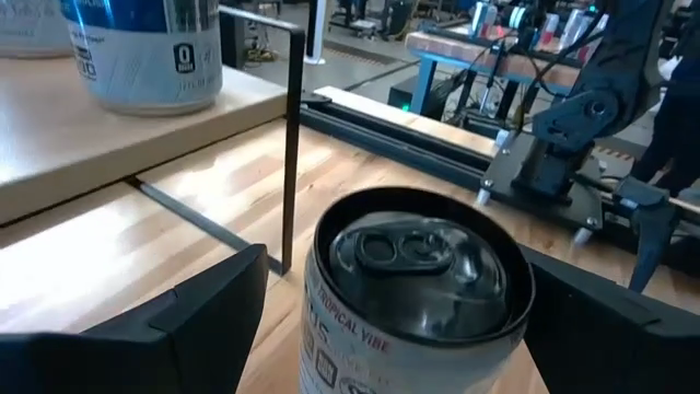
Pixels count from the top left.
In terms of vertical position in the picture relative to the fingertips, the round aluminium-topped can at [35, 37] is further up.
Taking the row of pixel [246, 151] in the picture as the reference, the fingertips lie below it.
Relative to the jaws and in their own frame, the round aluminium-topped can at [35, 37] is 0.177m left, 0.072m up and 0.105m forward.
